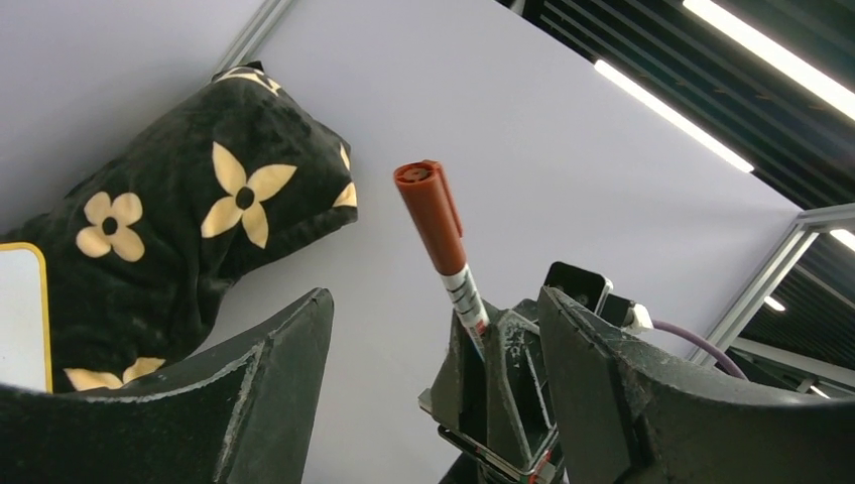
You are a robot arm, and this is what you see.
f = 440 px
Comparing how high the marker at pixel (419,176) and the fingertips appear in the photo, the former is higher.
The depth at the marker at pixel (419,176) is 0.118 m.
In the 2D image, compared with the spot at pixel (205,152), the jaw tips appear lower.
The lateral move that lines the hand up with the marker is 0.004 m to the left.
